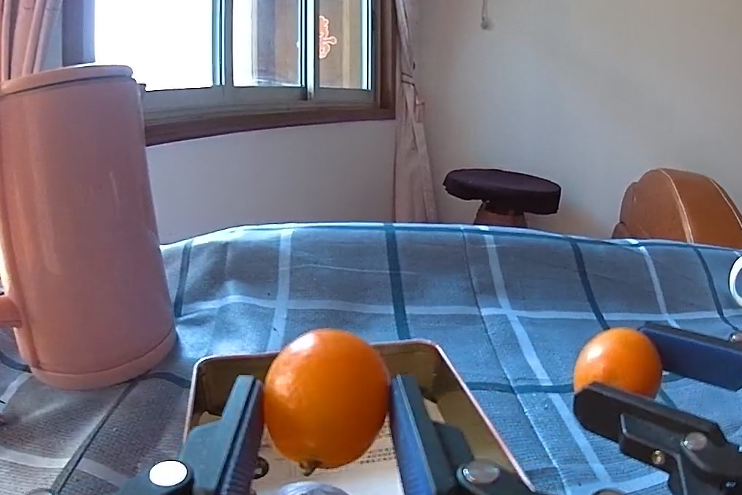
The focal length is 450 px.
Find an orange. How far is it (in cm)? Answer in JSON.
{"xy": [328, 387], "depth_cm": 11.2}
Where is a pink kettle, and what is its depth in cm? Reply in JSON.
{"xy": [85, 302], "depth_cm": 28.5}
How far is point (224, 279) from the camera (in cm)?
41.8
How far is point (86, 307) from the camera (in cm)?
28.6
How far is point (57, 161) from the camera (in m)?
0.249
